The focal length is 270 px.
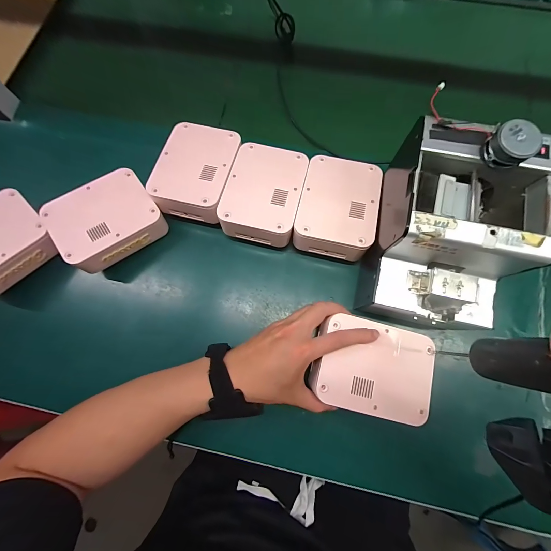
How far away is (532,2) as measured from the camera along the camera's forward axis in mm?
500

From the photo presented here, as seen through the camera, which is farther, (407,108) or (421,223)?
(407,108)

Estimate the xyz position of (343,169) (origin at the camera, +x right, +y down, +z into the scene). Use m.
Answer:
(0.090, -0.141, 0.360)

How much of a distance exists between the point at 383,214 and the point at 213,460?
433 millimetres

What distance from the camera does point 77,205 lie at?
343 millimetres

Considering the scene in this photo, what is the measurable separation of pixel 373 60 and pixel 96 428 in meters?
0.717

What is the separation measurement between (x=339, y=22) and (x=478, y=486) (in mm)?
827

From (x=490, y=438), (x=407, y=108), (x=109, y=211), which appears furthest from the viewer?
(x=407, y=108)

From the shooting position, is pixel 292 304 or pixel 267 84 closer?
pixel 292 304

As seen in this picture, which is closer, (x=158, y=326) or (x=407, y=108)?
(x=158, y=326)

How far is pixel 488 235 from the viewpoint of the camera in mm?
230

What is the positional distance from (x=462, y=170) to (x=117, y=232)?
0.394 meters

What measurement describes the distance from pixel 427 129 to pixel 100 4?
72.3cm

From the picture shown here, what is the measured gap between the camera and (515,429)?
7.14 inches

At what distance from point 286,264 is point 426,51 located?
0.655 meters

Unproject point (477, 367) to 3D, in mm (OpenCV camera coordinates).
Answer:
(162, 73, 216)

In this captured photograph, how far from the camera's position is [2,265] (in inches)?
13.25

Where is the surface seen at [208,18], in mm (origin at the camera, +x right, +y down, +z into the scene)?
(-129, -499, 523)

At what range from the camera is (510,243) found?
0.228 m

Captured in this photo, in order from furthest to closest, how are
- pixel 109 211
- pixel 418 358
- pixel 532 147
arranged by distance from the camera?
pixel 109 211 > pixel 418 358 > pixel 532 147

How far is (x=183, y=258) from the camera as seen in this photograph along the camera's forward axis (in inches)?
15.17

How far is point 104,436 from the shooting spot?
0.266m

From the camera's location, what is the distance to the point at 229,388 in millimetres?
277
